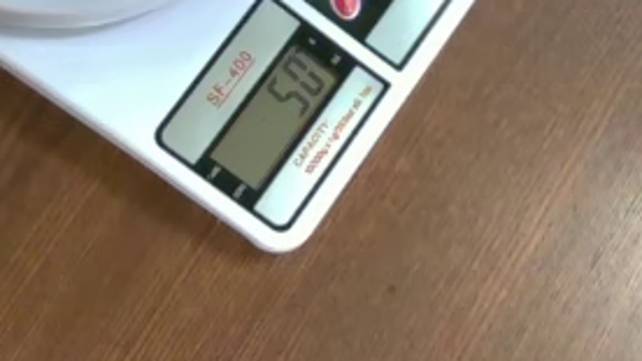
Estimate the display at pixel (301,82)'s real width, not how big it looks in the image.
Answer: 2.0 centimetres
How long is the display at pixel (301,82), measured along its longest visible side?
A: 5.0 centimetres
B: 2.3 centimetres
Answer: A
